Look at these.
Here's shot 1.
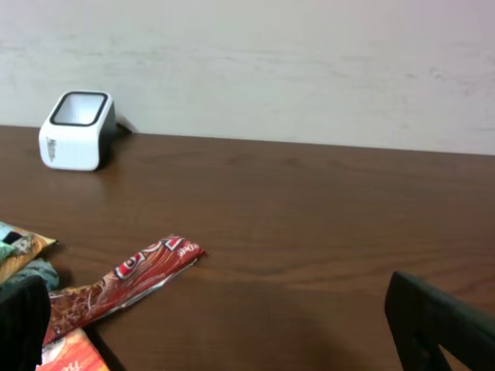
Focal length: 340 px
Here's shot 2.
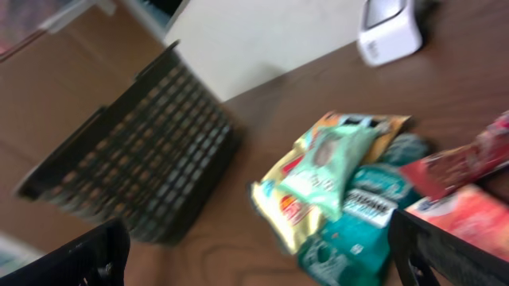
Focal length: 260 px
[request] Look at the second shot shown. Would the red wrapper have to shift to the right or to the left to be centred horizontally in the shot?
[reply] Left.
